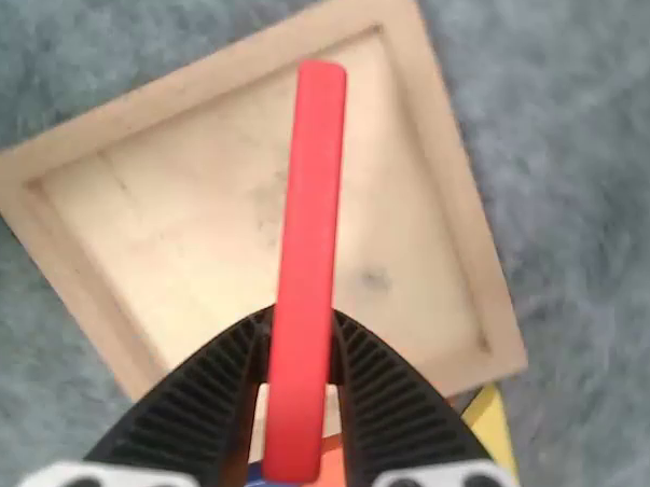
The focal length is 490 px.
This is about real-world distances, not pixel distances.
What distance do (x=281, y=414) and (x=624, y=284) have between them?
123 millimetres

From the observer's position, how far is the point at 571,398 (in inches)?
6.92

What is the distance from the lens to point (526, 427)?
0.180 m

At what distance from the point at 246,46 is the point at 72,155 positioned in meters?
0.053

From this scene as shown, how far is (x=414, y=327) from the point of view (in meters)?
0.159

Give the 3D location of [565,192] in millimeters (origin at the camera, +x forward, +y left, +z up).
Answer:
(147, -71, 15)

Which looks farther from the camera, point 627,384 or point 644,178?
point 627,384

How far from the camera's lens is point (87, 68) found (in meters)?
0.128

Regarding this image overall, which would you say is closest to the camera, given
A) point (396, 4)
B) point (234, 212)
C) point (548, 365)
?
point (396, 4)

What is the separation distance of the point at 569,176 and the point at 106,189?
135 millimetres

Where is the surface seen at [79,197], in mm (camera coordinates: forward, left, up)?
(139, 70, 13)

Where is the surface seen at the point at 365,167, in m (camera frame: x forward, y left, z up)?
(0.139, -0.012, 0.022)

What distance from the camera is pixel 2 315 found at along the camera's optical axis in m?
0.151

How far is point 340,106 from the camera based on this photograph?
4.17 inches

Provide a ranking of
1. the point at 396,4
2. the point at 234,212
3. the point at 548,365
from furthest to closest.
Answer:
the point at 548,365, the point at 234,212, the point at 396,4

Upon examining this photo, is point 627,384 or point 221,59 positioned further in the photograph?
point 627,384

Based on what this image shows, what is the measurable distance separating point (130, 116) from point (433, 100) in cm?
7.8

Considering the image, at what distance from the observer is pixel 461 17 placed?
0.128 meters

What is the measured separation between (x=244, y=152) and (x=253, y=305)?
0.159 feet

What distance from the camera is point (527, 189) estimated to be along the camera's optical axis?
0.147m

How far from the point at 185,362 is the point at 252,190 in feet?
0.187

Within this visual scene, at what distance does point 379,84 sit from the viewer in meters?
0.130

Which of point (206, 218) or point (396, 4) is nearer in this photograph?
point (396, 4)
